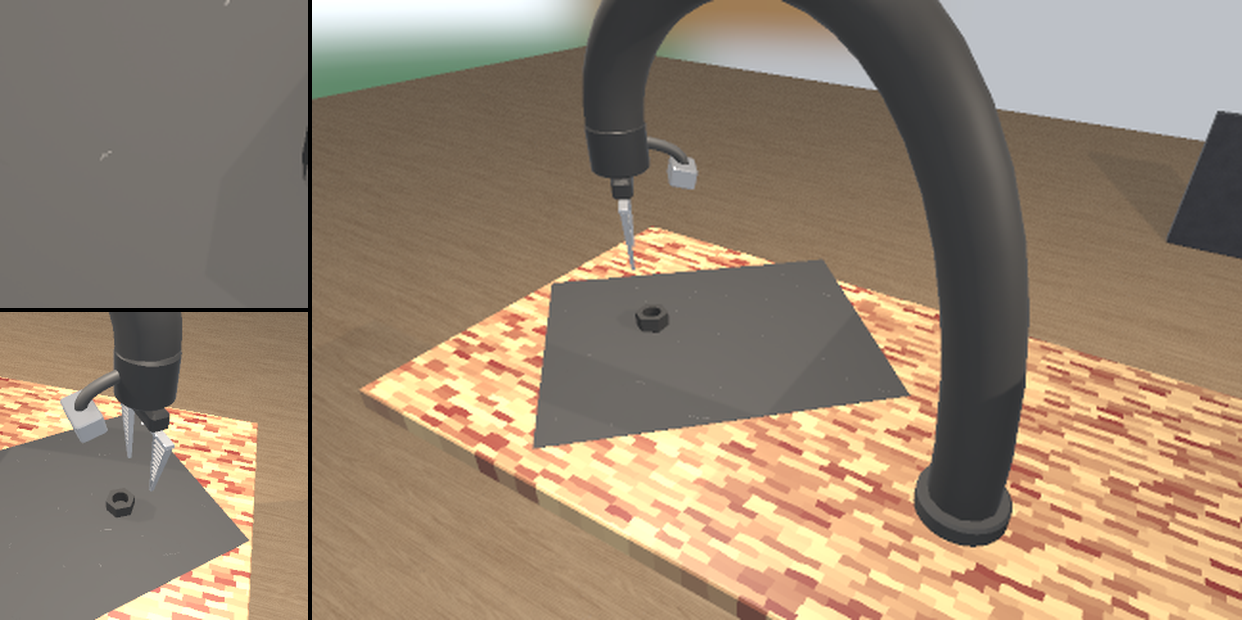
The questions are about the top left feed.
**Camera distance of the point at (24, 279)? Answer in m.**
It's 0.214 metres away.

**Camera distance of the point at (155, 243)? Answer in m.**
It's 0.208 metres away.

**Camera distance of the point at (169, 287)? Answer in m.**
It's 0.210 metres away.

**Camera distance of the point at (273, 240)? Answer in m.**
It's 0.204 metres away.

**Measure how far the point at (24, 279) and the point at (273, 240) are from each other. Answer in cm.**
About 5.6 centimetres, straight-line.

